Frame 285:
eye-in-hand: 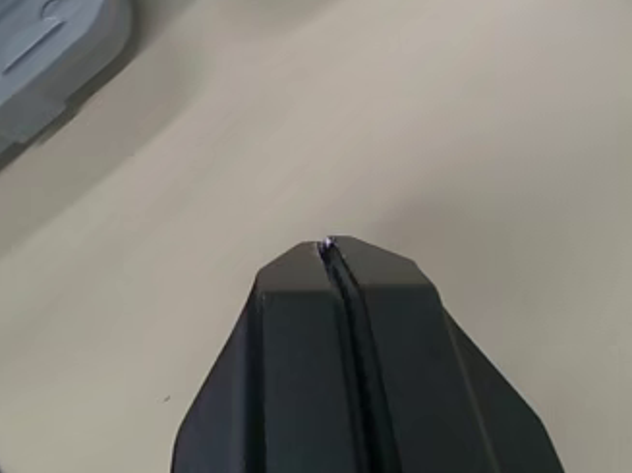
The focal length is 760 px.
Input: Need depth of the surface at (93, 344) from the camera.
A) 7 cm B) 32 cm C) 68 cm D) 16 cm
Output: D
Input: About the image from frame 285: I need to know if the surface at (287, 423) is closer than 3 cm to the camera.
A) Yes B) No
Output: B
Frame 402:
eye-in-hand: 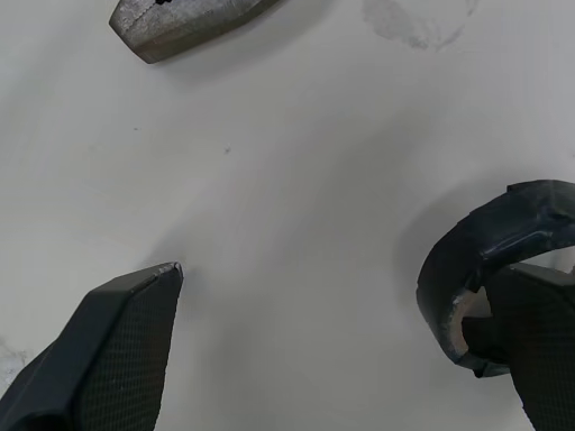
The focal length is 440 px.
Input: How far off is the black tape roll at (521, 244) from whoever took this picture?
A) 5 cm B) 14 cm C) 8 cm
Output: C
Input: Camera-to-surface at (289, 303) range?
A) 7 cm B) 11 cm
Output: B
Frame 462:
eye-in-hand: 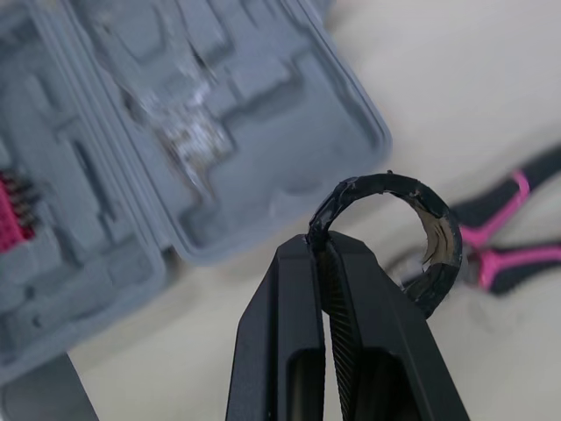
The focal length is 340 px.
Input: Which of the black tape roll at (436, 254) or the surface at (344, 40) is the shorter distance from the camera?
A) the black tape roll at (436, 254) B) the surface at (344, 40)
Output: A
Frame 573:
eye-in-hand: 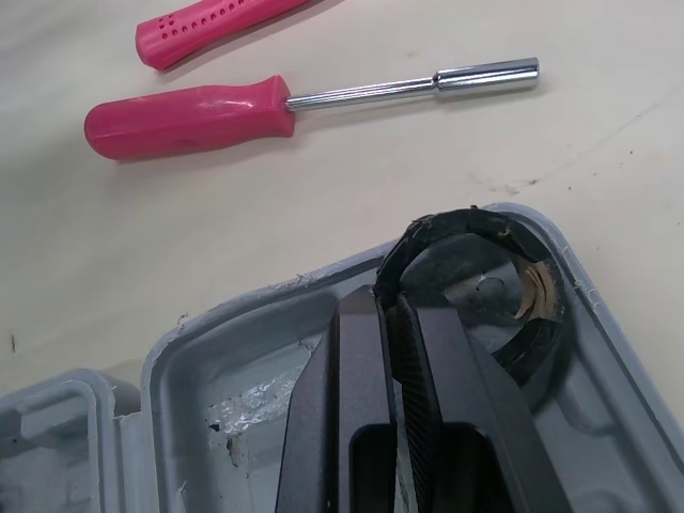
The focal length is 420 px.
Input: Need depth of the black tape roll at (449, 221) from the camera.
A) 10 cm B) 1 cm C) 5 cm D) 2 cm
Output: A
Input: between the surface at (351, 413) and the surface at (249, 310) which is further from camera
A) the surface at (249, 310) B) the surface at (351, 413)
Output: A
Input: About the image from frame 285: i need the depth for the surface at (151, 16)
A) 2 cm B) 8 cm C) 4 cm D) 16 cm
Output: D
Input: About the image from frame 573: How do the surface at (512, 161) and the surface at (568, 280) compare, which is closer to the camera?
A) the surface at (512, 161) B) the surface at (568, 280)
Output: B
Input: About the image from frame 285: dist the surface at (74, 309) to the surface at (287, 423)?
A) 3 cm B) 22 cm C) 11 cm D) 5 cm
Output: C
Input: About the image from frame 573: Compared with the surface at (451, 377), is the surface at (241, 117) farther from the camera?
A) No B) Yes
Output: B
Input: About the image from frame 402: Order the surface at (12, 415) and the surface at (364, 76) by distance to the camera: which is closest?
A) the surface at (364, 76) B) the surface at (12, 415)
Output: B
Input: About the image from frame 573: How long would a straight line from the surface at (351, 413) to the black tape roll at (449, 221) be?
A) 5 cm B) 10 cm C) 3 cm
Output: A
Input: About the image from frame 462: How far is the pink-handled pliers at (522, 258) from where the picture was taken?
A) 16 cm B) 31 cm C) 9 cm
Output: A
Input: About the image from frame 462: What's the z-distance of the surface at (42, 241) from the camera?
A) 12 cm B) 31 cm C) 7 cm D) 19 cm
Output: D
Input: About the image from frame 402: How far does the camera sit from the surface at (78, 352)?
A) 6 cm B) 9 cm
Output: A
